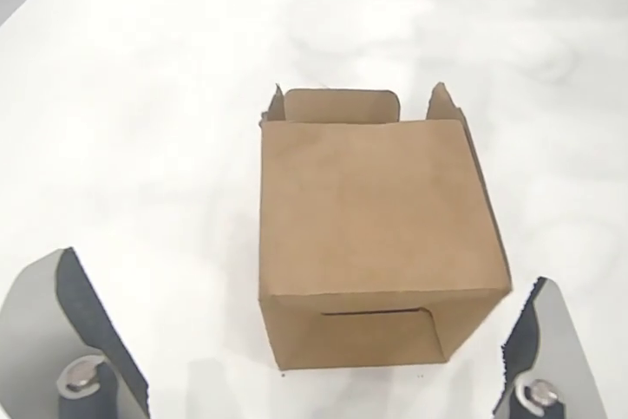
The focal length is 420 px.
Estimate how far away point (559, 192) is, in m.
0.25
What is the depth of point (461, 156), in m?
0.16
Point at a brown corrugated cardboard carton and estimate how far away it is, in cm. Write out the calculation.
Location: (381, 245)
Edge pixels: (261, 230), (495, 222)
Apparent span = √((495 - 261)² + (230 - 222)²) = 234 px
Real span ≈ 8.0 cm
Distance = focal length · real span / apparent span = 420 · 8.0 / 234 = 14.4 cm
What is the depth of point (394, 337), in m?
0.17
